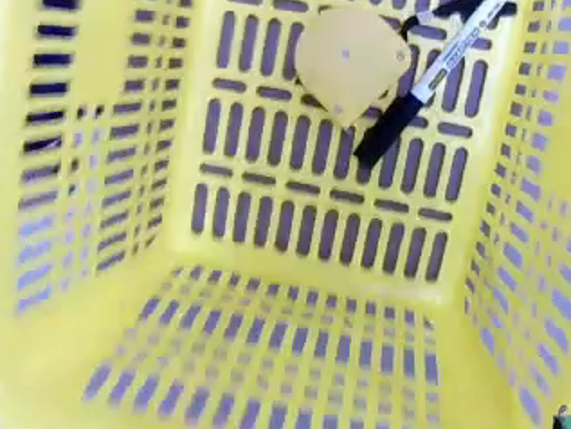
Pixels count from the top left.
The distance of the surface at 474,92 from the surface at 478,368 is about 16.2 centimetres.
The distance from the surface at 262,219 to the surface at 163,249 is 6.5 centimetres.
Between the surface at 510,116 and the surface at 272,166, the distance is 14.5 centimetres.
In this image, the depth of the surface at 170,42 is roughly 35.0 centimetres.
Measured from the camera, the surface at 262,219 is 41.1 centimetres away.
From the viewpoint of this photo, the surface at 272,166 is 39.8 centimetres away.
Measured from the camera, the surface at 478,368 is 32.5 centimetres away.
